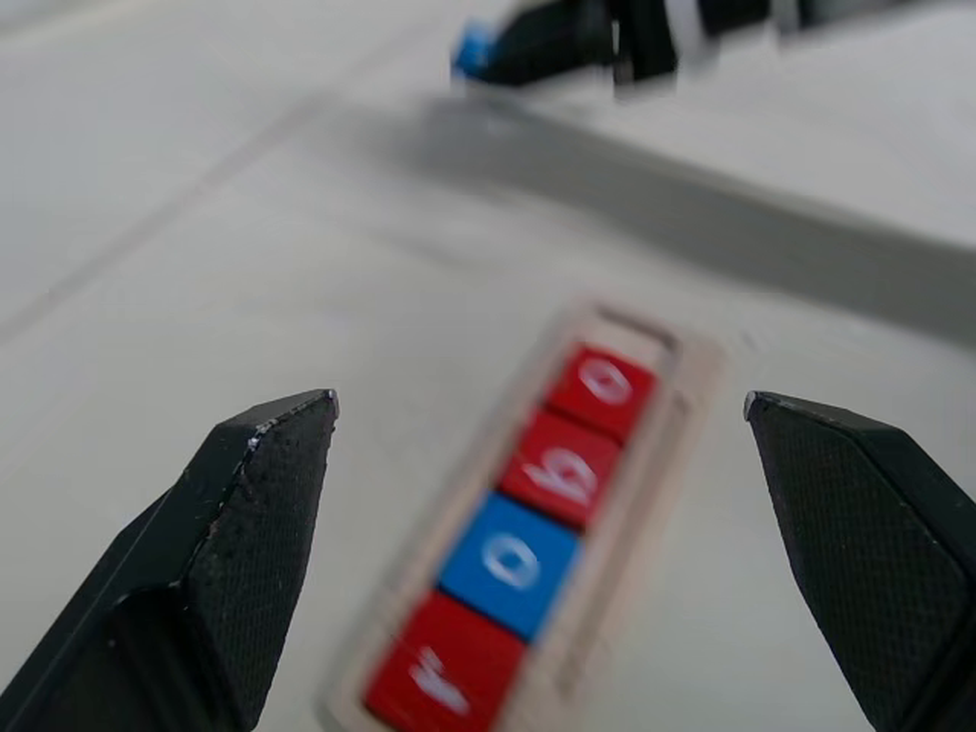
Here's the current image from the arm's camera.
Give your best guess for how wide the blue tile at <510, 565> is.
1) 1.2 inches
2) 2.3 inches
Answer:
1)
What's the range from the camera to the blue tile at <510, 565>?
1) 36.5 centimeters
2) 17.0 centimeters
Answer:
2)
